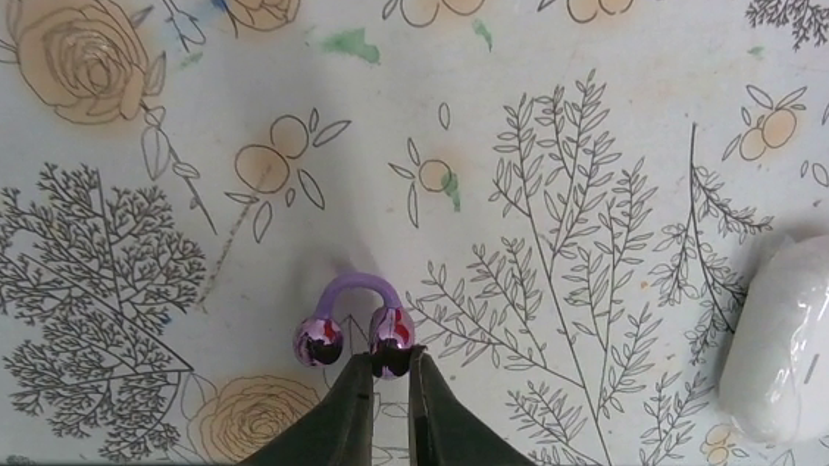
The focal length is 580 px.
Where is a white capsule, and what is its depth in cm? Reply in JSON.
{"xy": [794, 340], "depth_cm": 15.8}
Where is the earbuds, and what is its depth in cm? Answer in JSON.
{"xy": [324, 331], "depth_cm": 14.6}
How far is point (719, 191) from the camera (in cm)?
15.8
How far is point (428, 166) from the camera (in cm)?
14.3
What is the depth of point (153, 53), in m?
0.123
